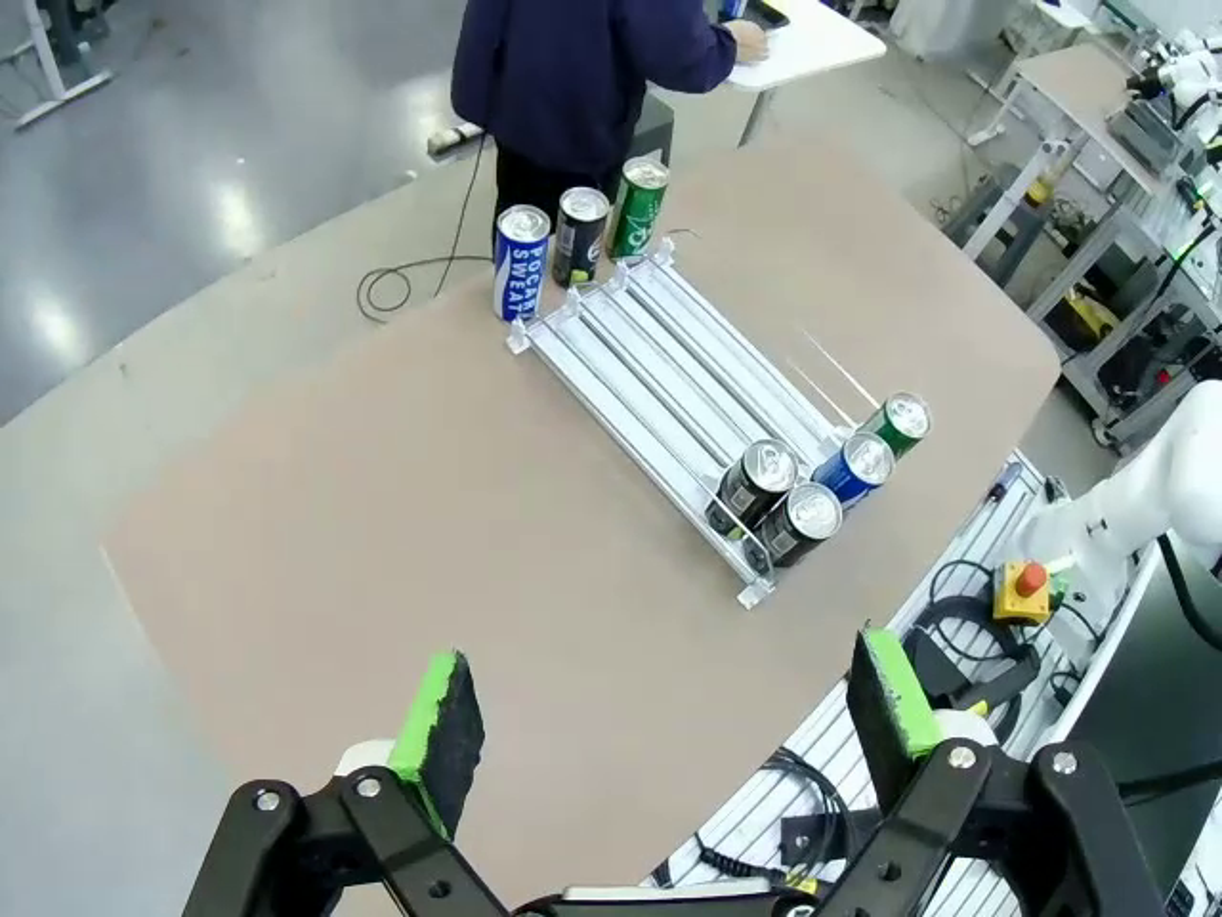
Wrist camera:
<question>What's your best estimate of how long the blue can near 860,469 is? No need to be exact.</question>
<answer>7 centimeters.</answer>
<question>What's the distance from my viewpoint to the rack near 638,344? No need to be exact.</question>
<answer>Around 77 centimeters.</answer>
<question>i need the depth for the green can near 646,180
No need to be exact.</question>
<answer>Depth: 71 centimeters.</answer>
<question>distance camera the blue can near 860,469
No need to be exact.</question>
<answer>It's 58 centimeters away.</answer>
